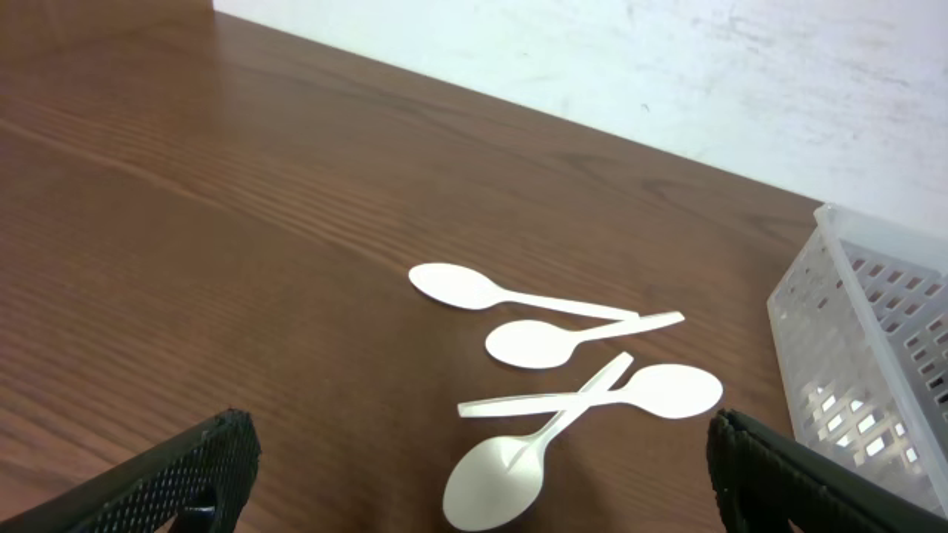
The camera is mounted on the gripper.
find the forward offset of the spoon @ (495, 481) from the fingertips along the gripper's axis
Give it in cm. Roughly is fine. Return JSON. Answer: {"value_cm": 9}
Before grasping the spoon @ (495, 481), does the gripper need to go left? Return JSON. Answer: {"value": false}
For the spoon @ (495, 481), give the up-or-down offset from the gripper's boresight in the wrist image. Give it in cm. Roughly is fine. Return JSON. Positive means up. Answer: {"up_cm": -12}
